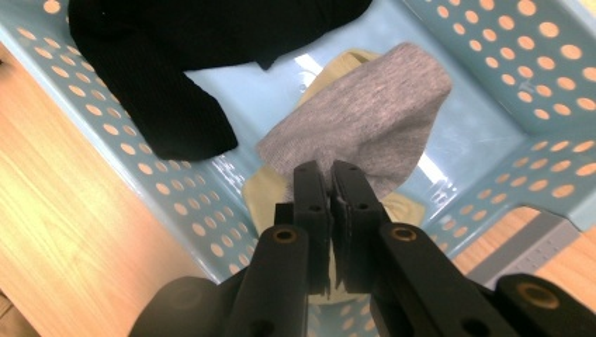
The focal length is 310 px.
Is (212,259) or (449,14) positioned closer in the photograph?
(212,259)

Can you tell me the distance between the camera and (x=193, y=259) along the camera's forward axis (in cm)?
15.3

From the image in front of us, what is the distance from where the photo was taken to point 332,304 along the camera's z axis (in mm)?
214

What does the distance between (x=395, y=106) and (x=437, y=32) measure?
0.11 m

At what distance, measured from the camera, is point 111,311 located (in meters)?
0.25

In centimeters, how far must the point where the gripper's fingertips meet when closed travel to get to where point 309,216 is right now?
3.6

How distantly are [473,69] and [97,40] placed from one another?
0.847 feet

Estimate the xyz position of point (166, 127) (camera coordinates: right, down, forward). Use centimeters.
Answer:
(-8.6, -2.7, 20.1)

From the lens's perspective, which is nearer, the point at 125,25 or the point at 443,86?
the point at 443,86

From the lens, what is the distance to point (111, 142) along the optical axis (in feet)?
0.53

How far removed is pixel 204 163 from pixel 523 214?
0.23 m

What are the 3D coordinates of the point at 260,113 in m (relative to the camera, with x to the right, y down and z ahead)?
(-0.028, -0.041, 0.230)

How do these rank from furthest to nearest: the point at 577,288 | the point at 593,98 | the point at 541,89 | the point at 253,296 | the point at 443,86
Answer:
the point at 577,288 > the point at 541,89 > the point at 593,98 > the point at 443,86 > the point at 253,296

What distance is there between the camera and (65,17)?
19.5cm

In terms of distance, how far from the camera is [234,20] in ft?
0.73

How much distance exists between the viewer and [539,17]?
0.478ft

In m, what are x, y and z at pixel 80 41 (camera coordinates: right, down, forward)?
(-0.144, -0.084, 0.202)

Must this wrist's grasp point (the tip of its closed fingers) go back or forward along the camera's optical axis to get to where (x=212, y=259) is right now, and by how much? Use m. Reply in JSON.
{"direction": "forward", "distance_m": 0.045}

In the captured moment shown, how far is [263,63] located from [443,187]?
15.9 cm

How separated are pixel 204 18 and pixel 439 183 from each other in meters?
0.21

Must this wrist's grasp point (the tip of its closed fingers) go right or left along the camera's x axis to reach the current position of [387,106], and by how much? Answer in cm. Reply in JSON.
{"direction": "right", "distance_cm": 3.2}

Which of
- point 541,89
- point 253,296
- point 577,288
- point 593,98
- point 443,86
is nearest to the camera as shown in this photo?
point 253,296

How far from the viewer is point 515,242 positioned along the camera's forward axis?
0.477 feet

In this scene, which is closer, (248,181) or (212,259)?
(212,259)

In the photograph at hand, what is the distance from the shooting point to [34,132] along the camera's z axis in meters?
0.25

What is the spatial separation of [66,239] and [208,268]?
7.00 inches

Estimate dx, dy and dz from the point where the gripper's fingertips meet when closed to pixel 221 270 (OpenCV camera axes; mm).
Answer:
(-48, 46, 44)
